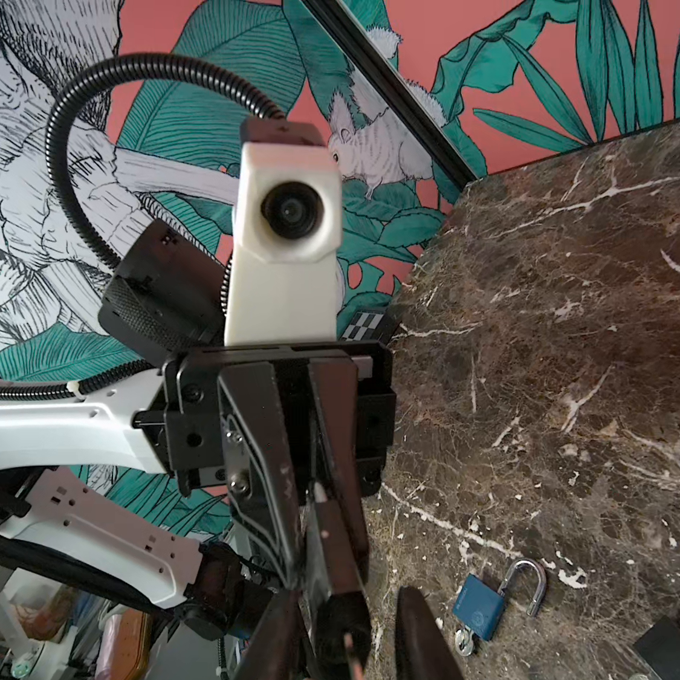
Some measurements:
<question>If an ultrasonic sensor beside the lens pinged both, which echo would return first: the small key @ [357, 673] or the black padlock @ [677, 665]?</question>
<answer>the small key</answer>
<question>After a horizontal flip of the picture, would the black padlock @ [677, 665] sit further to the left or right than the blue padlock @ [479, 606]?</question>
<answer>left</answer>
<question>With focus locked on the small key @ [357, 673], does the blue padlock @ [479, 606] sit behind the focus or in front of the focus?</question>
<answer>behind the focus</answer>
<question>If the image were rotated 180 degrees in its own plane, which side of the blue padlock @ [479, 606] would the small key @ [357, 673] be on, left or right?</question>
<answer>right</answer>
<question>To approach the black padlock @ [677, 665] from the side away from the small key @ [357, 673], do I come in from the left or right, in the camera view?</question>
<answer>right</answer>
